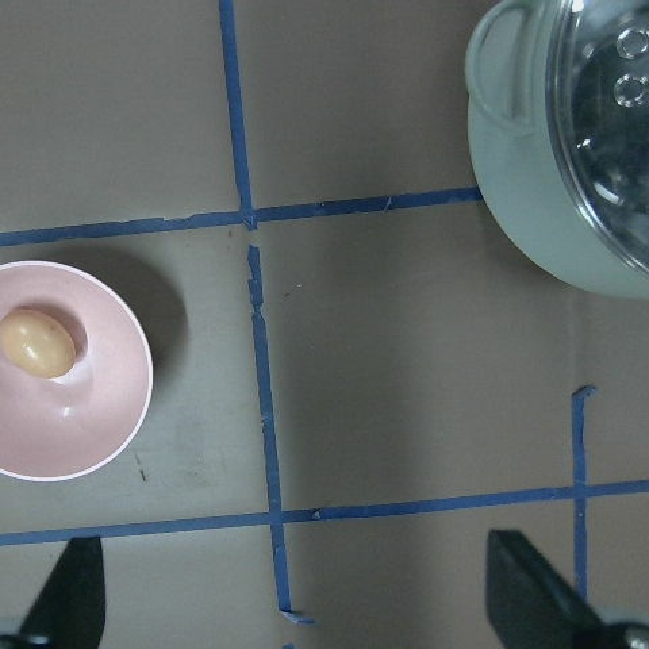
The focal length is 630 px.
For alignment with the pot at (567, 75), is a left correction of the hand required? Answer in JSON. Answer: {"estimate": false}
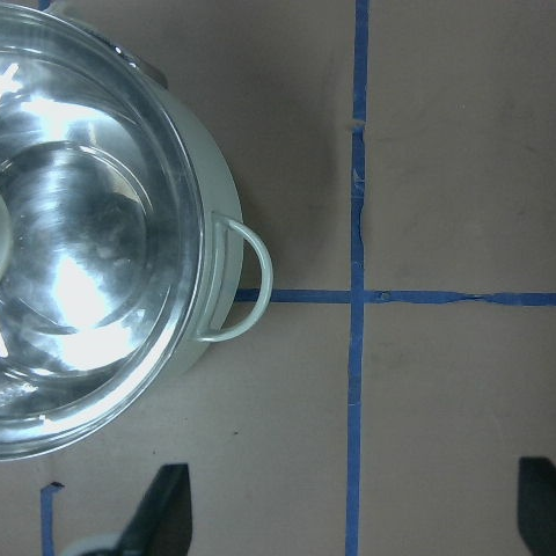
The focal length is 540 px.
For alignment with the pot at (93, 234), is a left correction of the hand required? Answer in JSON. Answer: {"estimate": true}
